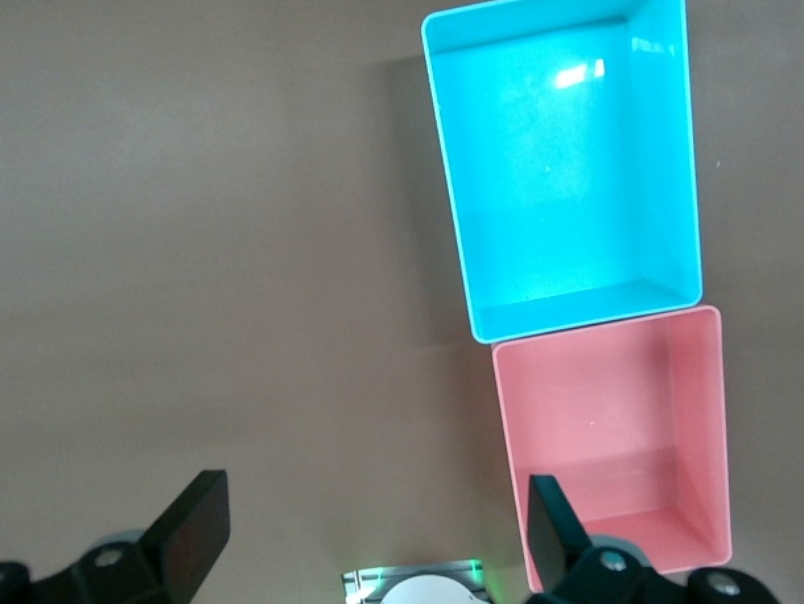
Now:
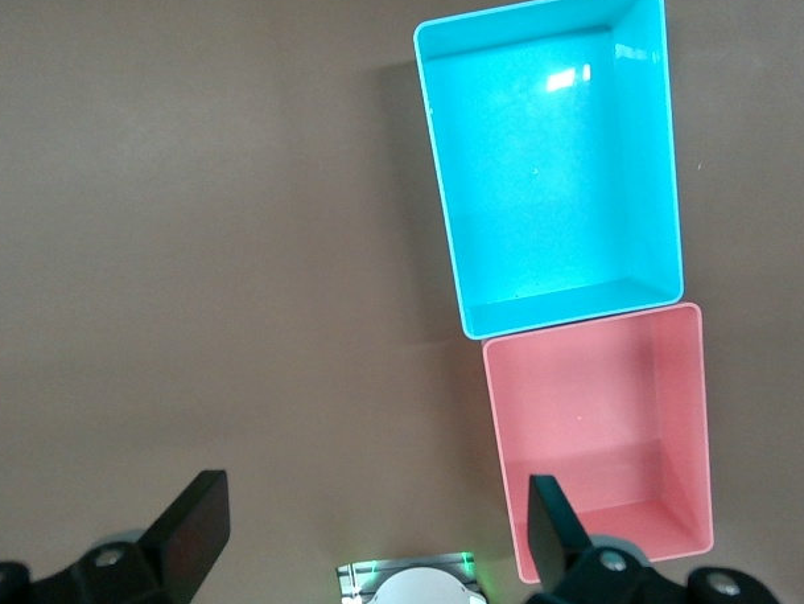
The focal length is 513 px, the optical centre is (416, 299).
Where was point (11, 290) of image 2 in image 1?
[12, 290]
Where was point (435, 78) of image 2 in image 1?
[443, 72]
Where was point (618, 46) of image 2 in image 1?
[634, 39]
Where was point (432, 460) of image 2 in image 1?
[440, 466]
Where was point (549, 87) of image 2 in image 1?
[562, 82]
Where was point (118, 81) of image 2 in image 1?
[118, 77]
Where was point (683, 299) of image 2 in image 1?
[701, 302]
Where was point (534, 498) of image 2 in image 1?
on the gripper
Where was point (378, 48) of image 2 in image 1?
[384, 42]
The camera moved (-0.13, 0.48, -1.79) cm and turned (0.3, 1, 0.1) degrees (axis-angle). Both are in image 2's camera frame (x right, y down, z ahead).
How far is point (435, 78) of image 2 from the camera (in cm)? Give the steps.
In image 1: (443, 72)
Lens distortion: small
Without the rotation = (443, 72) rotated by (-0.3, -1, -0.1) degrees = (434, 75)
Parallax in y = 75 - 78 = -3 px, too small to triangulate
Depth by eye: about 58.9 cm
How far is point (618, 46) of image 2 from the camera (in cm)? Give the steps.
In image 1: (634, 39)
Lens distortion: small
Without the rotation = (634, 39) rotated by (-0.3, -1, -0.1) degrees = (623, 44)
Parallax in x = 623 - 618 = 5 px, too small to triangulate
Depth by eye: about 57.2 cm
